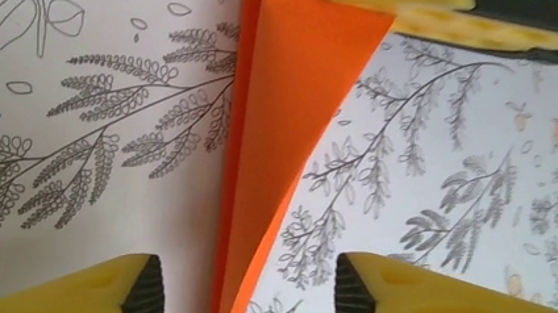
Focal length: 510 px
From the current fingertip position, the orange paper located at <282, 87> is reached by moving 0.009 m to the right, 0.014 m up and 0.050 m forward.
